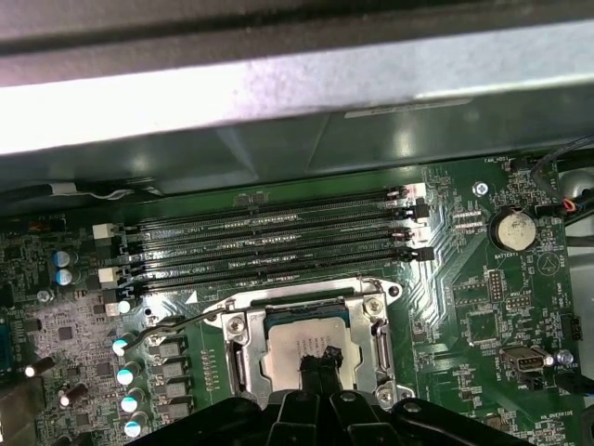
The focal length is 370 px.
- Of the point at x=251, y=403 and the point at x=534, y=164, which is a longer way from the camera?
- the point at x=534, y=164
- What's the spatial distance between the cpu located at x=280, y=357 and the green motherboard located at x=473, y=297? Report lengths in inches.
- 4.2 in
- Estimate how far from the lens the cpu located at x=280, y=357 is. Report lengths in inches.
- 7.2 in
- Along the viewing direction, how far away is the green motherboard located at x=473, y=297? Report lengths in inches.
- 7.6 in
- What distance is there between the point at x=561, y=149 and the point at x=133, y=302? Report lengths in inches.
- 9.0 in
